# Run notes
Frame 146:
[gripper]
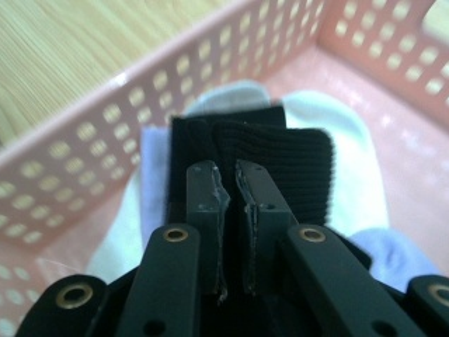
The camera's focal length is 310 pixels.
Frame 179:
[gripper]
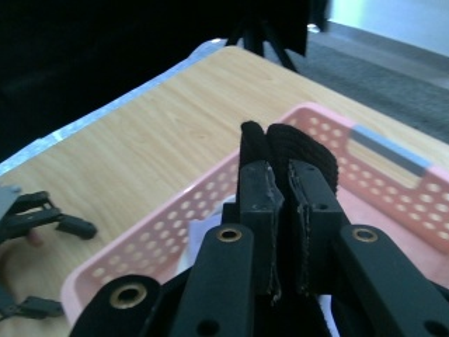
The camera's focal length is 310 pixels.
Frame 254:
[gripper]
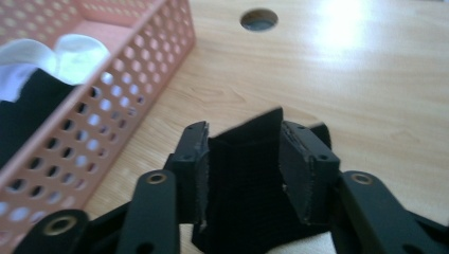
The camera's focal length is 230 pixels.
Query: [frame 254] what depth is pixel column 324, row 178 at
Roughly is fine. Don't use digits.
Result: Seven centimetres.
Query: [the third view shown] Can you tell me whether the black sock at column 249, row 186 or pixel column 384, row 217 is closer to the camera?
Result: Pixel column 384, row 217.
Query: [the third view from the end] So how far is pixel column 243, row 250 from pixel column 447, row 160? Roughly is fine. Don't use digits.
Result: Nineteen centimetres.
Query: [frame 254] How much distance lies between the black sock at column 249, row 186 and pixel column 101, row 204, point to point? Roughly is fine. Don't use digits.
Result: Thirteen centimetres.
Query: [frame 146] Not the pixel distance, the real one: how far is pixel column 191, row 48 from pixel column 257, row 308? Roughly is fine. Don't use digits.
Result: Twelve centimetres.
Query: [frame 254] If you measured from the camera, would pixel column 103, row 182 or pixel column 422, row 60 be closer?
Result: Pixel column 103, row 182.
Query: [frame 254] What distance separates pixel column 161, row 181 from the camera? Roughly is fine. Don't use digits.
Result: Seven centimetres.
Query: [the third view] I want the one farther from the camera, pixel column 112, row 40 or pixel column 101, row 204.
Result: Pixel column 112, row 40.
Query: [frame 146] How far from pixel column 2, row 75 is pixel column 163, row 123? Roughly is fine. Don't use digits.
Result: Seventeen centimetres.
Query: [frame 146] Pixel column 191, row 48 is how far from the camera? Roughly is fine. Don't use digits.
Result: Fifteen centimetres.
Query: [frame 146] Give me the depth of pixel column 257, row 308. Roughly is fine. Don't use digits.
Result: Eight centimetres.
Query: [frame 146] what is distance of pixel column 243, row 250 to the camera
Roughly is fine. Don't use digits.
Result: Eight centimetres.
